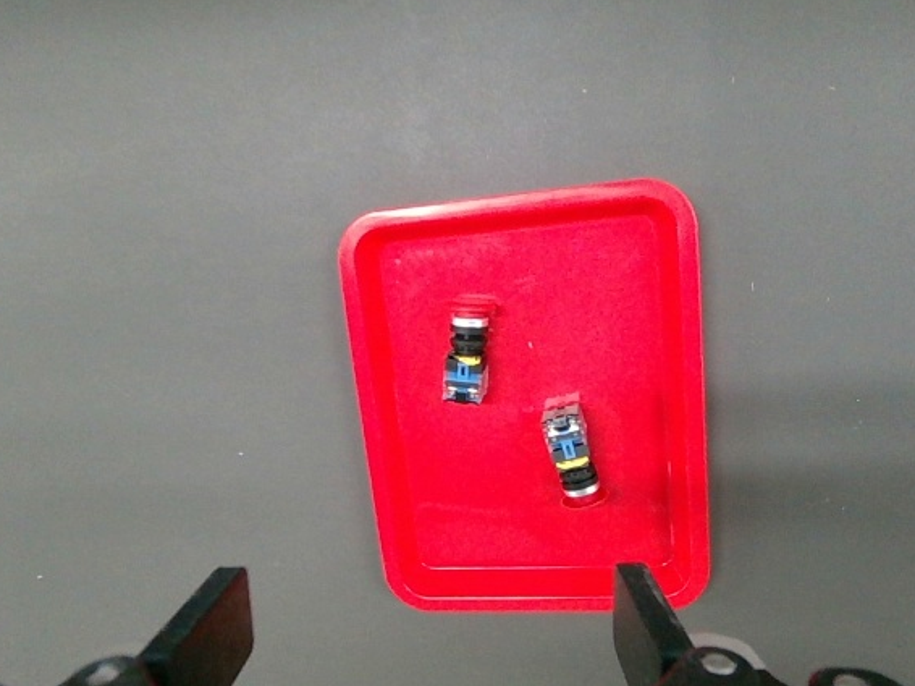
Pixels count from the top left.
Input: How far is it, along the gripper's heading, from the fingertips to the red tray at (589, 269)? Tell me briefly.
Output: Still 12.7 inches.
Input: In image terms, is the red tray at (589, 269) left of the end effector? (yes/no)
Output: No
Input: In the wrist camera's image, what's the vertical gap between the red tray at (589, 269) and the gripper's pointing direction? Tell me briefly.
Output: 4.3 inches up in the wrist view.
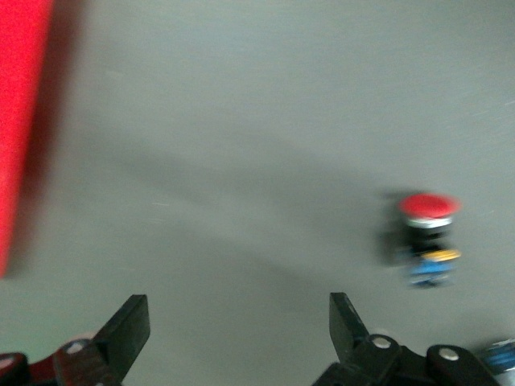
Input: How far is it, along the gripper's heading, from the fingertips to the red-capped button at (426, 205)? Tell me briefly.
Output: Still 4.0 inches.
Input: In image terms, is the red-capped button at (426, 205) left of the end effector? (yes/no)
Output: No
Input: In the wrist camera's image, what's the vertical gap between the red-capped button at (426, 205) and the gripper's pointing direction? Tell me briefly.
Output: 1.8 inches up in the wrist view.
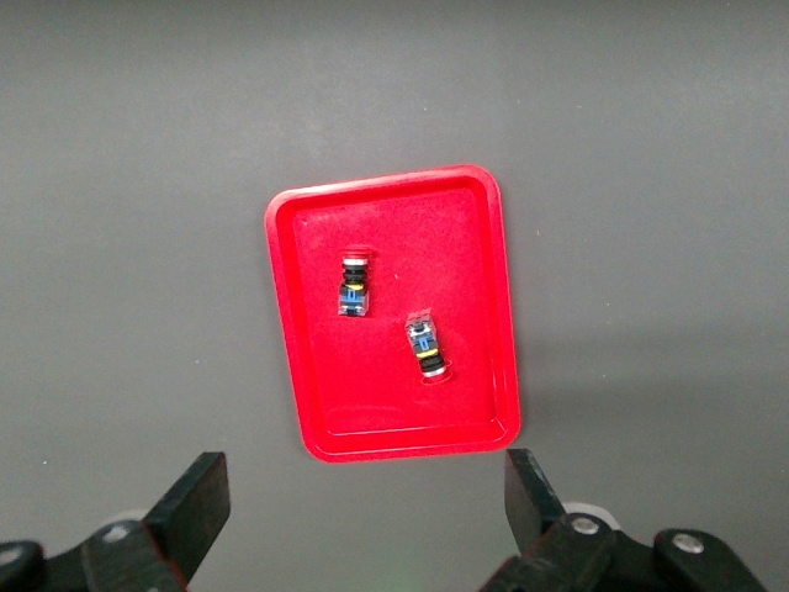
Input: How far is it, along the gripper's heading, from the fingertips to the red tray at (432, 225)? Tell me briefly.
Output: Still 15.8 inches.
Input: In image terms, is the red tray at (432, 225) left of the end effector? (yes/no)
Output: No
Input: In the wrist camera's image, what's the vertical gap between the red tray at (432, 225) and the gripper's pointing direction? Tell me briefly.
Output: 4.6 inches up in the wrist view.
